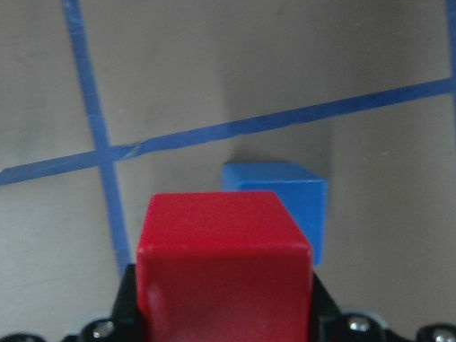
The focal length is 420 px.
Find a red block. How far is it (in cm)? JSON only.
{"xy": [224, 258], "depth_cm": 11.4}
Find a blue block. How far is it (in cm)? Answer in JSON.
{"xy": [301, 188], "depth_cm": 21.8}
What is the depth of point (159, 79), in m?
0.26
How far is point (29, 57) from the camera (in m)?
0.25
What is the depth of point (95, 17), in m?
0.25
